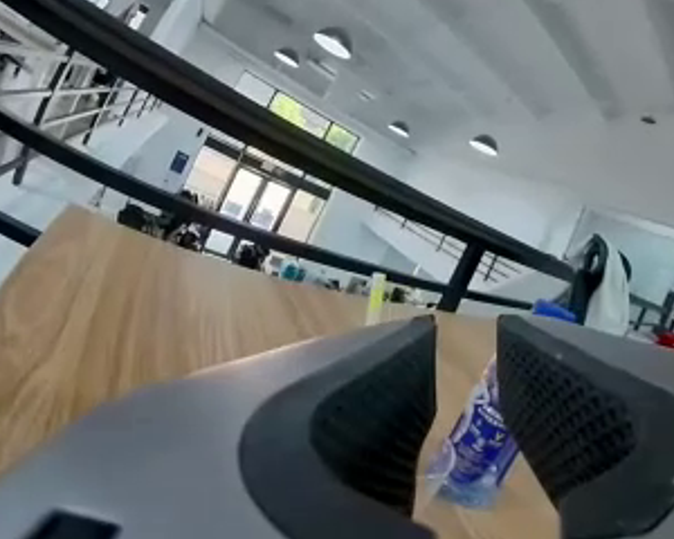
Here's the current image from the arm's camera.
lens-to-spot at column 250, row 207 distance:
28.5 feet
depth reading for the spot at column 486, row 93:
18.2 feet
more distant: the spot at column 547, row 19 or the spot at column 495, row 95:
The spot at column 495, row 95
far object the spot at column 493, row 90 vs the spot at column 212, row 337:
The spot at column 493, row 90
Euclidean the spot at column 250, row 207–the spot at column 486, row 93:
20.2 feet
